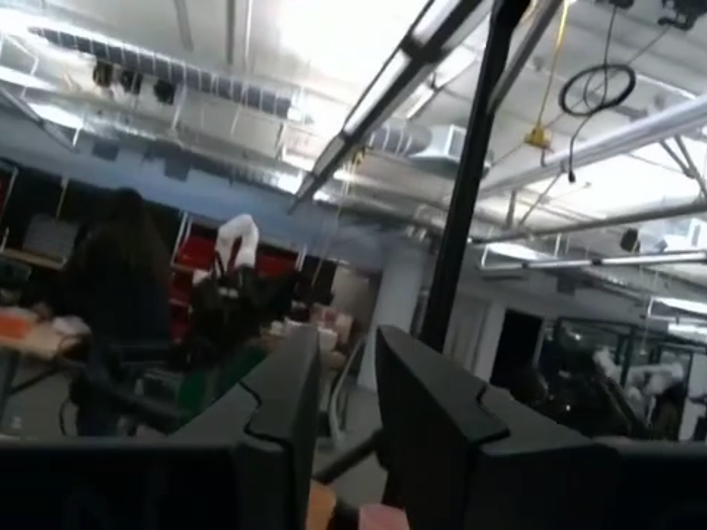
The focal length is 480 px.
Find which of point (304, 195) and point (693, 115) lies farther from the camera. Point (304, 195).
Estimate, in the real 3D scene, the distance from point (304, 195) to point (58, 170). Roughly 2.39 m.
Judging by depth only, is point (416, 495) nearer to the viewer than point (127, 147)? Yep.
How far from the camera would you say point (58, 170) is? Roughly 4.31 m.
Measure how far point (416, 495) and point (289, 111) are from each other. Roughly 4.02 m.
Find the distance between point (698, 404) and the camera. Roughly 4.37 m.
